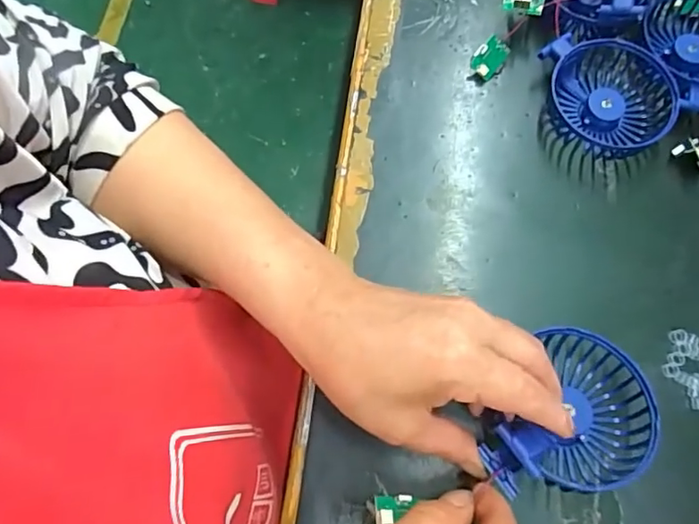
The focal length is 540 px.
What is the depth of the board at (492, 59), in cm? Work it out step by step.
Edge pixels: (504, 40), (474, 79)
Real size ≈ 3.7 cm
Size in pixels = √((504 - 474)² + (79 - 40)²) = 49 px
Distance = focal length × real size / size in pixels = 540 × 3.7 / 49 = 40.8 cm
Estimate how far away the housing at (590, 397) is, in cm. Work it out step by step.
Edge pixels: (484, 416), (659, 416)
Real size ≈ 9.8 cm
Size in pixels = 659 - 484 = 175 px
Distance = focal length × real size / size in pixels = 540 × 9.8 / 175 = 30.2 cm
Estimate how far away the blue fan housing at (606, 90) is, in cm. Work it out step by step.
Edge pixels: (548, 97), (679, 97)
Real size ≈ 9.7 cm
Size in pixels = 679 - 548 = 131 px
Distance = focal length × real size / size in pixels = 540 × 9.7 / 131 = 40.0 cm
